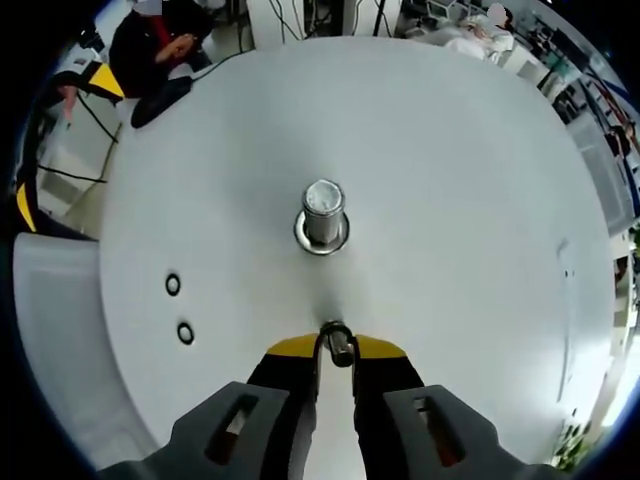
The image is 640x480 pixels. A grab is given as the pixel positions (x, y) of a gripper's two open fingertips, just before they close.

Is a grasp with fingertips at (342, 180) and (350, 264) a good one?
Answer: Yes

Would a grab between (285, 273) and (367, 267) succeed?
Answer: No

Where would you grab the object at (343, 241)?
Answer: [[266, 232], [379, 223]]

